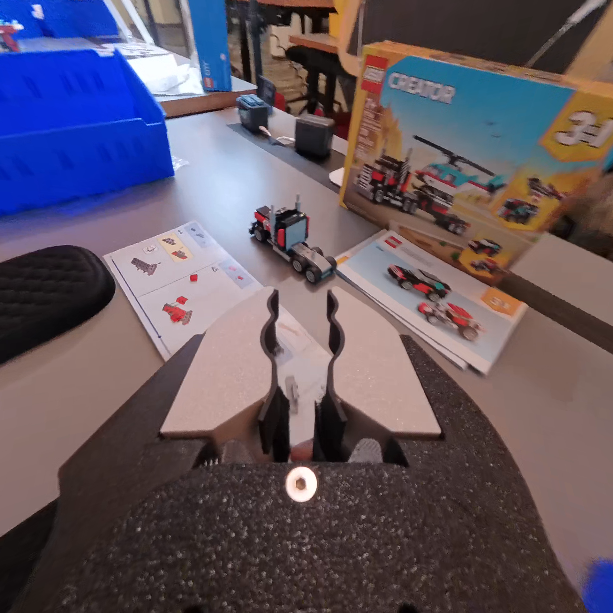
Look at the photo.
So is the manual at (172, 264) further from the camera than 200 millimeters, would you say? yes
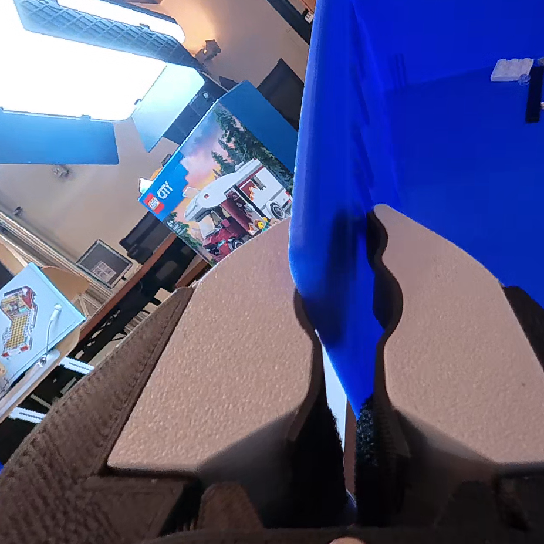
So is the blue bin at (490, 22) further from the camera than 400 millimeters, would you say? no
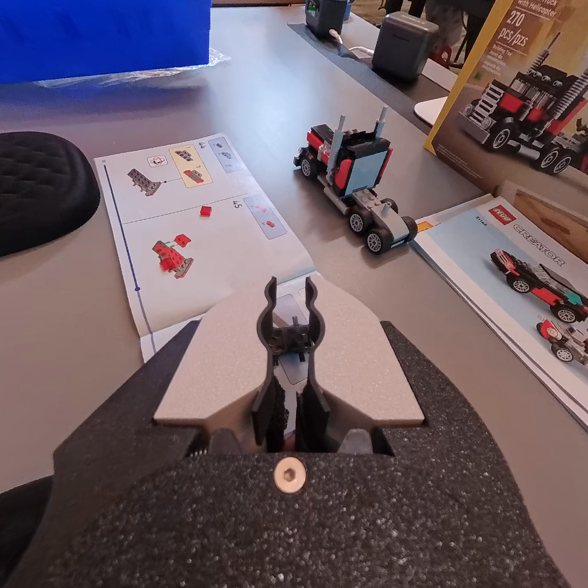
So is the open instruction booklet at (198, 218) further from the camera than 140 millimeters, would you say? yes
